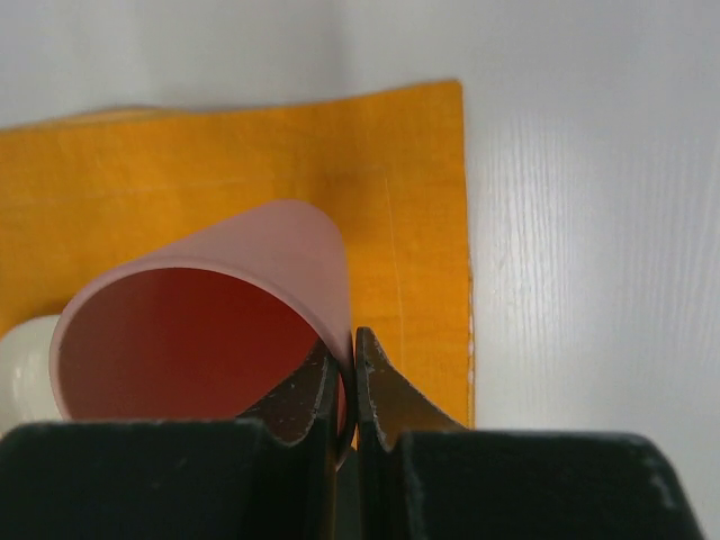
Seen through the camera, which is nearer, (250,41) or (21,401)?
(250,41)

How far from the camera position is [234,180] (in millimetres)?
285

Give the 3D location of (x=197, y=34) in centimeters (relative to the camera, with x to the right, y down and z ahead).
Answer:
(-9.7, -14.4, 26.1)

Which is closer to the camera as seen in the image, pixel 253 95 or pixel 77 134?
pixel 253 95

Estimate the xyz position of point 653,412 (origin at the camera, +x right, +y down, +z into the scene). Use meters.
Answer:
(0.205, 0.097, 0.305)

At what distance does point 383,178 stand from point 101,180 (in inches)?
7.59

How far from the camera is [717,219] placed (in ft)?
0.846

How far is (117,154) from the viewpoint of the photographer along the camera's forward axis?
29.0 cm

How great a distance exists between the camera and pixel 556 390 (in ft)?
1.017

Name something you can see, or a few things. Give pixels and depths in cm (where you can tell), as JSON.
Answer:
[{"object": "placemat", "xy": [169, 169], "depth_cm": 28.8}, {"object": "white dinner table", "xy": [585, 225], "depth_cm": 26.9}, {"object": "cup", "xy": [225, 326]}]

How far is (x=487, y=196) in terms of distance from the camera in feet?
0.888

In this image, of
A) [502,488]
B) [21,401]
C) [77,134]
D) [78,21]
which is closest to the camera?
[502,488]

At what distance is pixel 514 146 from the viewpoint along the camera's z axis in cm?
25.9

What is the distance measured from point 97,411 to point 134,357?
0.080 ft

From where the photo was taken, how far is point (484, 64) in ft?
0.809

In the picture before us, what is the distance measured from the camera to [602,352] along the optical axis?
295mm

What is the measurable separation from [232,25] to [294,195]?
0.344 feet

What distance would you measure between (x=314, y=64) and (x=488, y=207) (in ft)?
0.444
